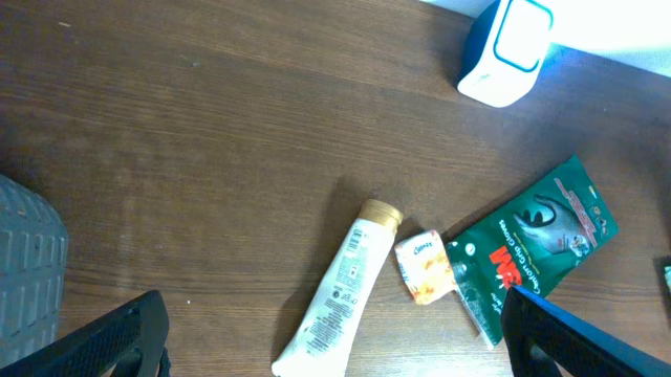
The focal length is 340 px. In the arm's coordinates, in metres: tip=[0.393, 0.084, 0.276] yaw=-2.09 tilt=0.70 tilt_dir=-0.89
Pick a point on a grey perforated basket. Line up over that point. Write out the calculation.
Grey perforated basket: at (34, 235)
Where the gripper would land: (255, 268)
Gap right in the image ~ -0.153 m
Gap up in the image ~ 0.026 m
Image right, in the arm's axes = (cos(yaw), sin(yaw)) = (cos(-2.09), sin(-2.09)) = (-0.496, -0.868)
Image up, in the arm's axes = (-sin(yaw), cos(yaw)) = (0.868, -0.496)
Move = gap right * image right + gap up * image up = -0.153 * (-0.496, -0.868) + 0.026 * (0.868, -0.496) = (0.098, 0.120) m
New position = tip + move = (0.393, 0.084) + (0.098, 0.120) = (0.491, 0.204) m
Distance to move = sqrt(0.098**2 + 0.120**2) = 0.155 m
Lined up before moving (within 0.02 m)? 0.155 >= 0.02, so no
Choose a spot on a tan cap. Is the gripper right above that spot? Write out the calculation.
Tan cap: at (379, 213)
Where the gripper would land: (255, 268)
Gap right in the image ~ 0.126 m
Gap up in the image ~ 0.060 m
Image right, in the arm's axes = (cos(yaw), sin(yaw)) = (cos(-2.09), sin(-2.09)) = (-0.496, -0.868)
Image up, in the arm's axes = (-sin(yaw), cos(yaw)) = (0.868, -0.496)
Move = gap right * image right + gap up * image up = 0.126 * (-0.496, -0.868) + 0.060 * (0.868, -0.496) = (-0.010, -0.139) m
New position = tip + move = (0.393, 0.084) + (-0.010, -0.139) = (0.383, -0.055) m
Distance to move = sqrt((-0.010)**2 + (-0.139)**2) = 0.139 m
Lined up (within 0.02 m)? 0.139 >= 0.02, so no
